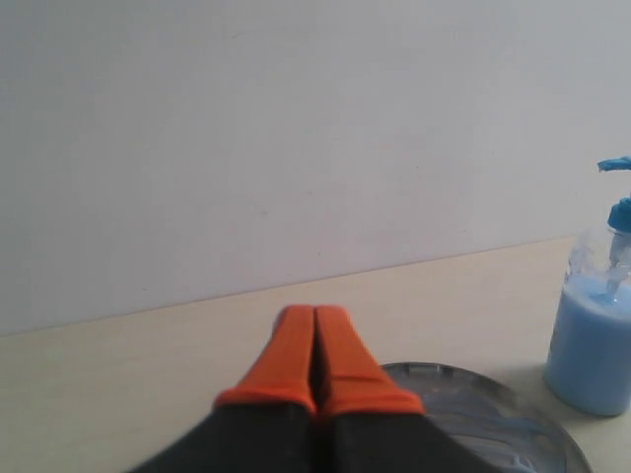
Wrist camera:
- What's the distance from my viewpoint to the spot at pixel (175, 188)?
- The spot at pixel (175, 188) lies at roughly 0.614 metres from the camera.
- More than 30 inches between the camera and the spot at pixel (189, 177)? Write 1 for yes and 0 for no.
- 0
